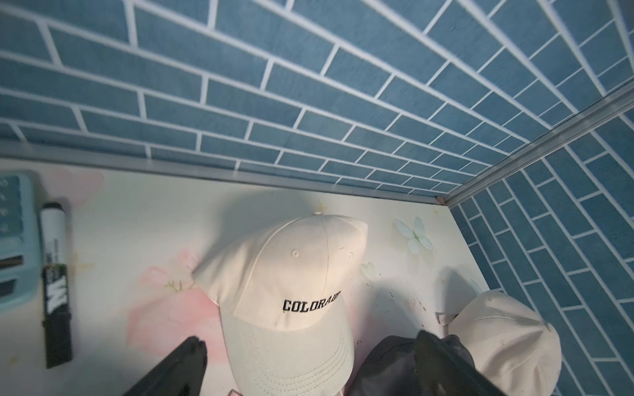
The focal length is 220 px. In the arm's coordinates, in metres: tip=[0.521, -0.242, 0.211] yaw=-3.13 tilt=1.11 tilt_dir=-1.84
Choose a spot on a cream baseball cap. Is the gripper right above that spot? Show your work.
Cream baseball cap: at (276, 279)
Spot straight below the gripper: (221, 353)
Error right in the picture ≈ 0.032 m
Error up in the picture ≈ 0.062 m
Picture right, in the arm's axes = (cos(yaw), sin(yaw)) = (cos(-3.13), sin(-3.13)) = (-1.000, -0.012)
Picture up, in the arm's axes = (-sin(yaw), cos(yaw)) = (0.012, -1.000)
Move = error right * picture right + error up * picture up = 0.032 * (-1.000, -0.012) + 0.062 * (0.012, -1.000) = (-0.031, -0.062) m
Goal = tip + move = (0.521, -0.242) + (-0.031, -0.062) = (0.490, -0.304) m
Distance to move = sqrt((-0.031)^2 + (-0.062)^2) = 0.069 m
Lined up (within 0.02 m)? 0.069 >= 0.02, so no
